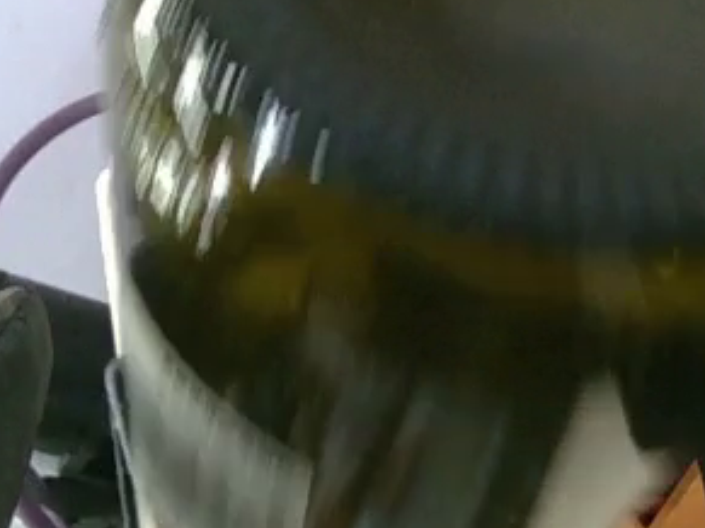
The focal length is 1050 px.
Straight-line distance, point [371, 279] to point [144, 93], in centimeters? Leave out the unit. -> 3.2
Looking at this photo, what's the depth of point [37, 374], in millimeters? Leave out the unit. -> 145
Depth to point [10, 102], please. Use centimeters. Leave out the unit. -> 79.6
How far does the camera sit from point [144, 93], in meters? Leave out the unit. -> 0.112
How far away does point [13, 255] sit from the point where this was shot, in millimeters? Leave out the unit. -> 848
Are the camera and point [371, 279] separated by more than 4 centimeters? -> Yes.
